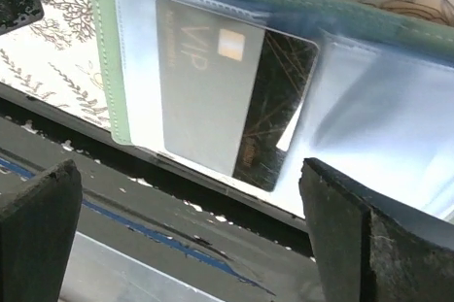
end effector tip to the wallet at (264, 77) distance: 41mm.
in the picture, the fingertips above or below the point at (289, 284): Above.
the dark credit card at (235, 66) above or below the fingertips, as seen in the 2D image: Above.
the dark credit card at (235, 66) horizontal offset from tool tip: 16mm to the right.
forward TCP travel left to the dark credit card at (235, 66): 24mm.
